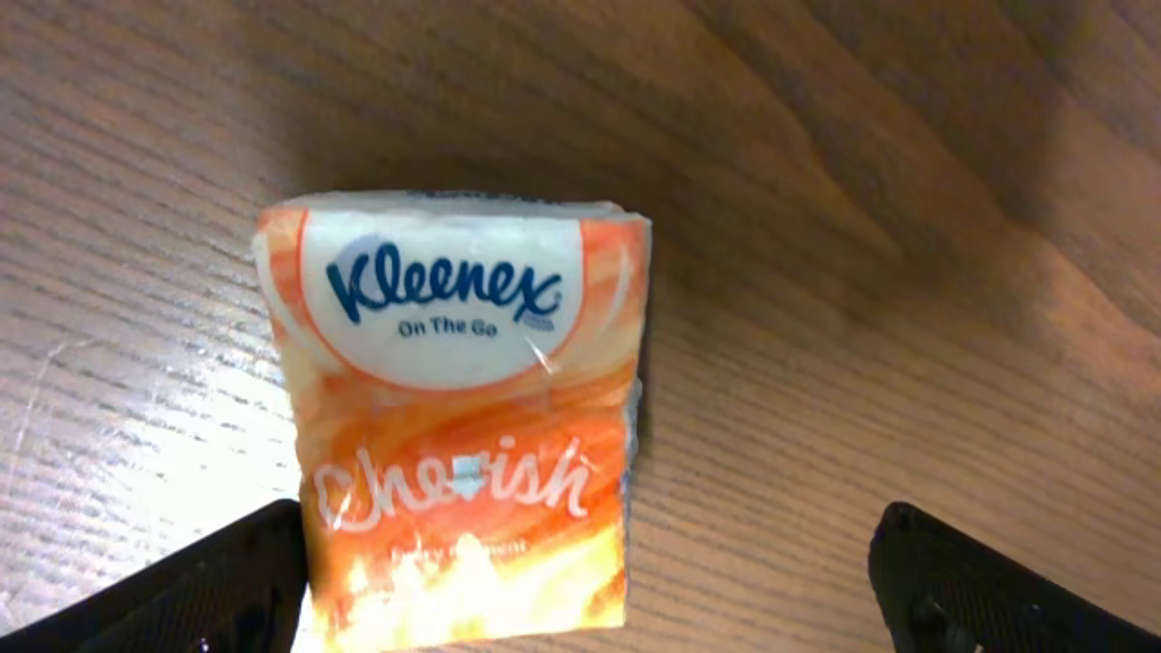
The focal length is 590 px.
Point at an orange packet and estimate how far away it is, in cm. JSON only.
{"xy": [458, 298], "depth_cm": 7.4}
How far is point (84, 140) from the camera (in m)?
0.090
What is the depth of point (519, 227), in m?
0.074
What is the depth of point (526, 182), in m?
0.103
